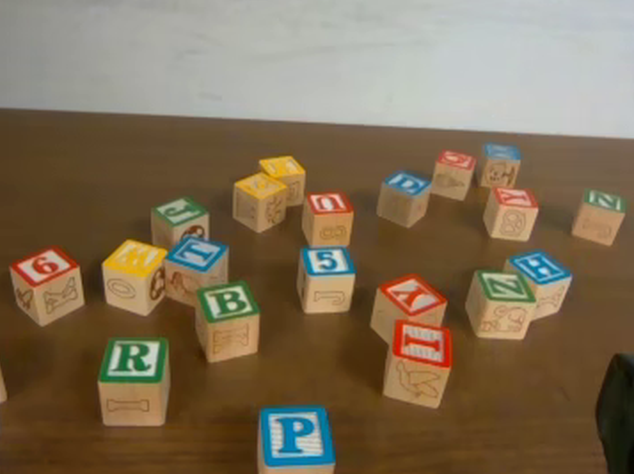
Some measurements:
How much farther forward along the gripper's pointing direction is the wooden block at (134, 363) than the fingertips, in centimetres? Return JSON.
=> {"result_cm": 14.7}
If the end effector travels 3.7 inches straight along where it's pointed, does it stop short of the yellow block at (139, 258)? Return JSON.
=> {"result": true}
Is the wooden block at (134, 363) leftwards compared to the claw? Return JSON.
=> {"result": true}
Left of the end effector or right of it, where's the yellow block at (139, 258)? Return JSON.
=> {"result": "left"}
